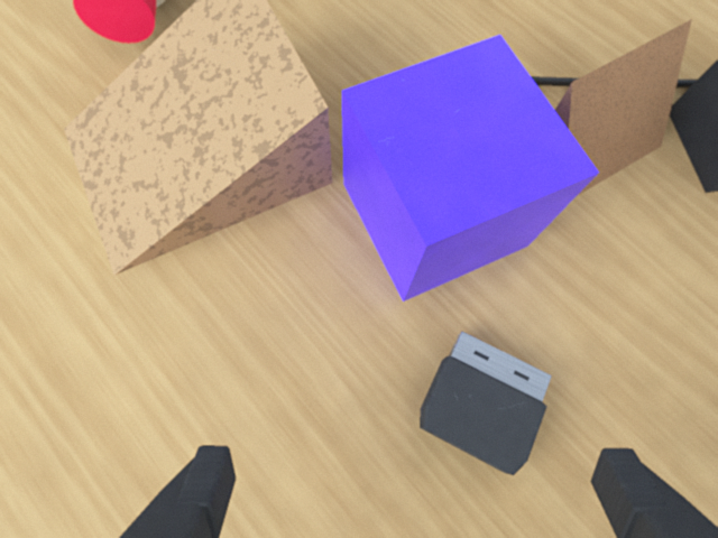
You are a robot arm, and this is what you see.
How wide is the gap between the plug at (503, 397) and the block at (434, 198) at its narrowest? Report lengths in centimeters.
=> ~2.0 cm.
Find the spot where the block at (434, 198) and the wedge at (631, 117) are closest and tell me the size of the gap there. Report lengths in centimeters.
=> ~2.0 cm.
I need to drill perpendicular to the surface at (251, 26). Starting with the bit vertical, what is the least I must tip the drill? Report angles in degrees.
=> ~27°.
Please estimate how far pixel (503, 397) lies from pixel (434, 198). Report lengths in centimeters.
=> ~7.3 cm.
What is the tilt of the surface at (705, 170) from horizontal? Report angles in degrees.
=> ~90°.
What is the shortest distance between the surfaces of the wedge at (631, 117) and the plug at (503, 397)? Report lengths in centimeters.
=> ~7.1 cm.
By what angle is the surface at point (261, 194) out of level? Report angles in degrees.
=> ~90°.
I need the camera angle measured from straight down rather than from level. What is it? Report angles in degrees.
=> ~20°.
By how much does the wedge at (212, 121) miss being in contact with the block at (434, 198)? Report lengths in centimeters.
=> ~0.5 cm.
